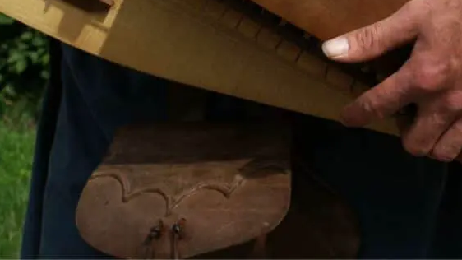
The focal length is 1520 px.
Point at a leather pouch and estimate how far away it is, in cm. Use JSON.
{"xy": [186, 189], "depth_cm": 107.5}
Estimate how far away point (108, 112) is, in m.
1.23
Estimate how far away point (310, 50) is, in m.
1.08
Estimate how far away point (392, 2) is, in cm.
101.5
